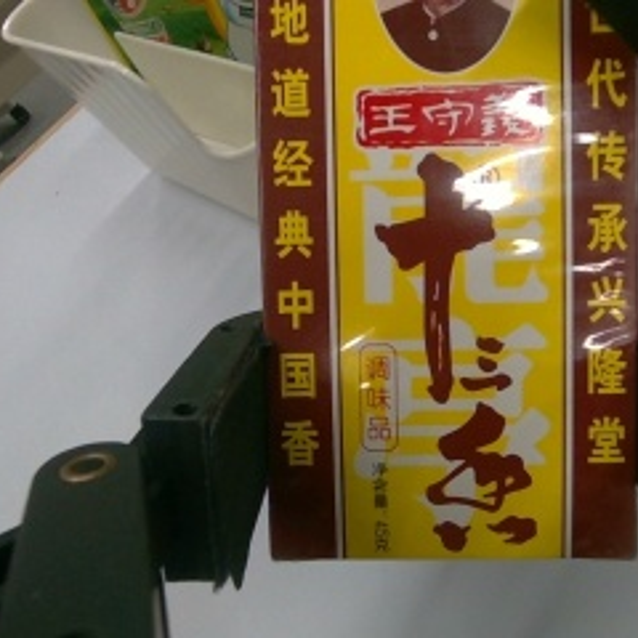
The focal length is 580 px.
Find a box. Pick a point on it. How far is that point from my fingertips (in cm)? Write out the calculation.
Where the fingertips would meet: pixel (435, 357), depth ~ 11.4 cm
Box: pixel (450, 147), depth ~ 7.9 cm
Ahead = object depth - fingertip depth = 7.9 - 11.4 = -3.5 cm
Right of the fingertips ~ -0.1 cm
Down from the fingertips ~ -3.1 cm
Distance = sqrt(ahead**2 + right**2 + down**2) = sqrt((-3.5)**2 + (-0.1)**2 + (-3.1)**2) = 4.7 cm
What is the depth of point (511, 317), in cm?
8.1
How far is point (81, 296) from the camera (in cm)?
28.1
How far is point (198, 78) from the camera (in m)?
0.25
